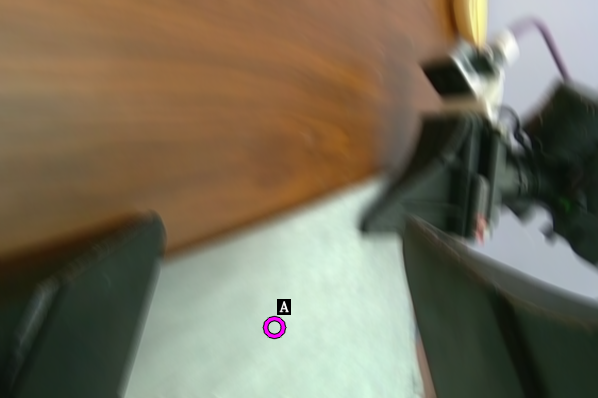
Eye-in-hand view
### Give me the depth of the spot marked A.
21.8 cm

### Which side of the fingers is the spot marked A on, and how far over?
left 0.6 cm

